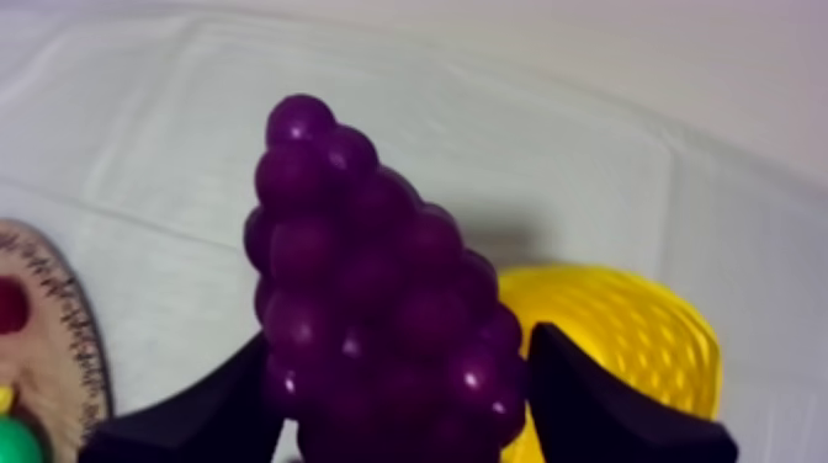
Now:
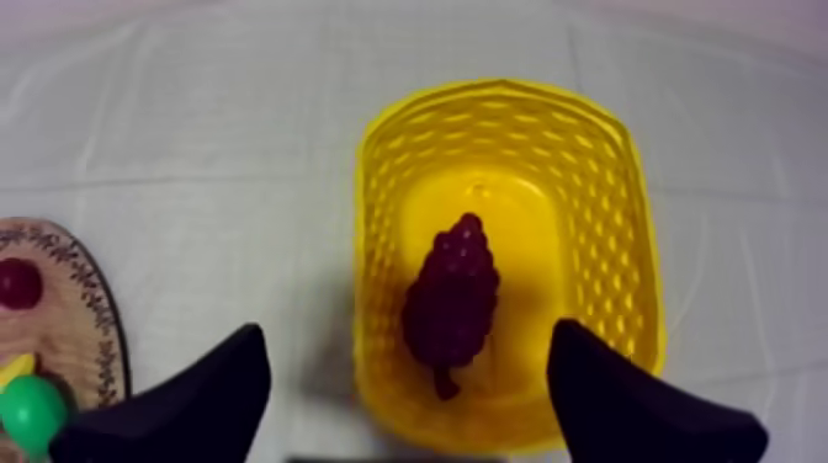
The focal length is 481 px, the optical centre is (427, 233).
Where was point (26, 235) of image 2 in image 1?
[19, 248]
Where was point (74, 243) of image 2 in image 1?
[71, 280]
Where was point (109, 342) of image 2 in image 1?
[94, 406]
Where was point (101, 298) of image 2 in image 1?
[92, 356]
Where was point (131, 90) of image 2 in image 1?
[161, 105]
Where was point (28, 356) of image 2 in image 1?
[6, 388]
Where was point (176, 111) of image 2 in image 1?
[210, 151]
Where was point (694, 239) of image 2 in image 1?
[730, 421]
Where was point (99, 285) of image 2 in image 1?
[91, 340]
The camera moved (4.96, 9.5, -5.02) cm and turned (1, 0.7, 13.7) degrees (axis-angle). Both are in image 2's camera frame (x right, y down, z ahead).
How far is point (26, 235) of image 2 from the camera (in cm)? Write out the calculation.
Same point in image 1: (19, 248)
Lens distortion: too large to triangulate
Depth ~ 33.0 cm
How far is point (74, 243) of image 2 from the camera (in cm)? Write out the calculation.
Same point in image 1: (71, 280)
Lens distortion: too large to triangulate
Depth ~ 33.2 cm
